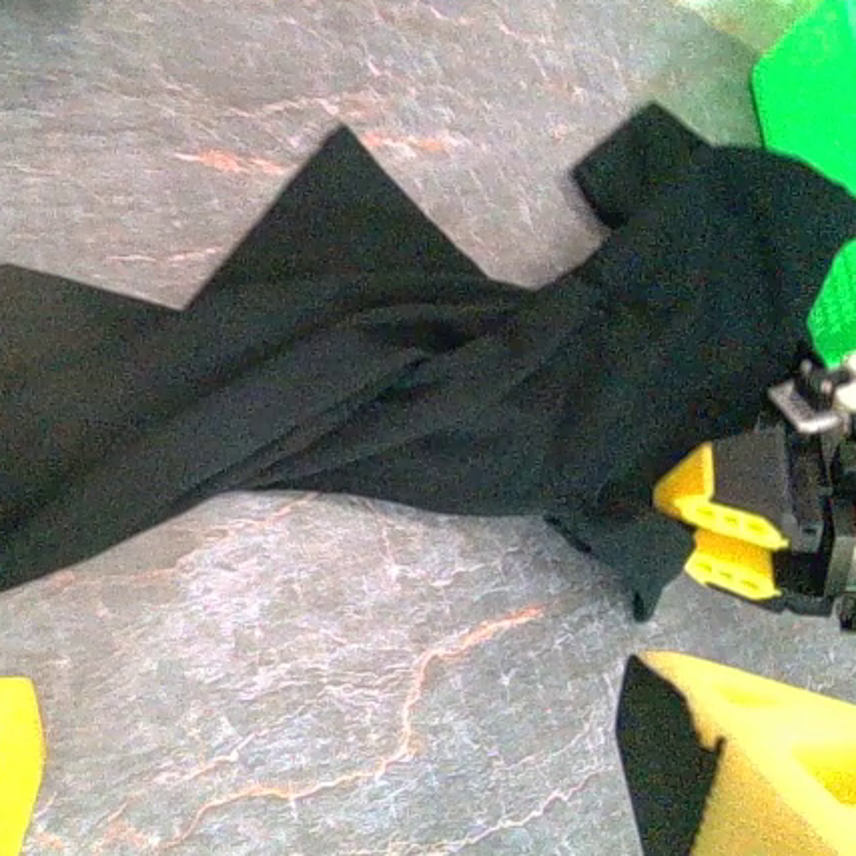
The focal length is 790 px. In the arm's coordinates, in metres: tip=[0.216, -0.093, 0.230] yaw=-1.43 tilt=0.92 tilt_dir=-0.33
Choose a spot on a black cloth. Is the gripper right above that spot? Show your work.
Black cloth: at (43, 417)
Going straight down, the gripper lands at: (12, 689)
Offset right in the picture ≈ -0.001 m
Offset up in the picture ≈ 0.098 m
Picture right, in the arm's axes = (cos(yaw), sin(yaw)) = (cos(-1.43), sin(-1.43)) = (0.140, -0.990)
Picture up, in the arm's axes = (-sin(yaw), cos(yaw)) = (0.990, 0.140)
Move = offset right × picture right + offset up × picture up = -0.001 × (0.140, -0.990) + 0.098 × (0.990, 0.140) = (0.097, 0.015) m
New position = tip + move = (0.216, -0.093) + (0.097, 0.015) = (0.313, -0.078) m
Distance to move = √(0.097² + 0.015²) = 0.098 m
Lined up (within 0.02 m)? 0.098 ≥ 0.02, so no
